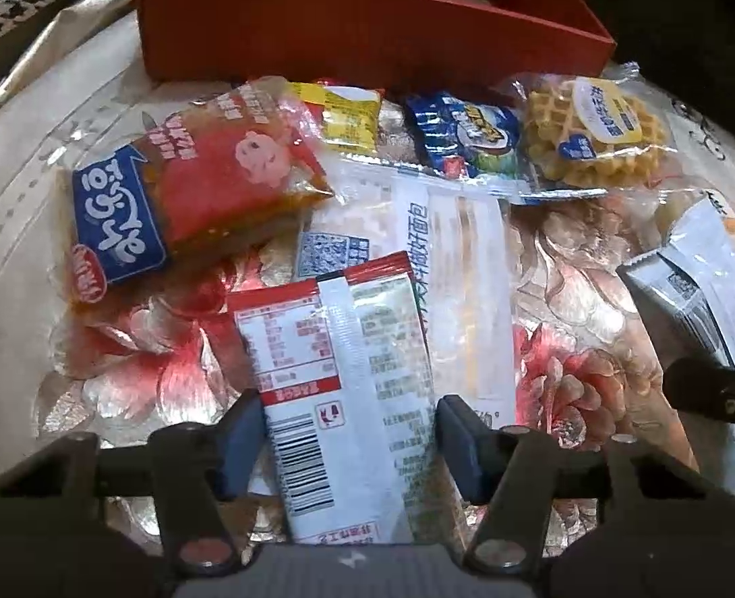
(1) Which lies at the greater depth: the red-and-blue packet at (192,195) or the waffle at (594,134)?
Solution: the waffle
(2) What's the camera depth reading for the point at (177,391)?
Solution: approx. 7.2 inches
(3) Quick check: how far is the red-and-white snack packet at (340,385) from the blue packet at (466,134)?
Solution: approx. 6.4 inches
(4) How far is the waffle at (594,134) located from the point at (177,391)?
Solution: approx. 9.1 inches
(5) Checking: how far is the red-and-white snack packet at (340,385) from my camera right now?
Solution: approx. 6.0 inches
(6) I'd like the distance from the camera to the point at (369,441).
Solution: approx. 5.9 inches
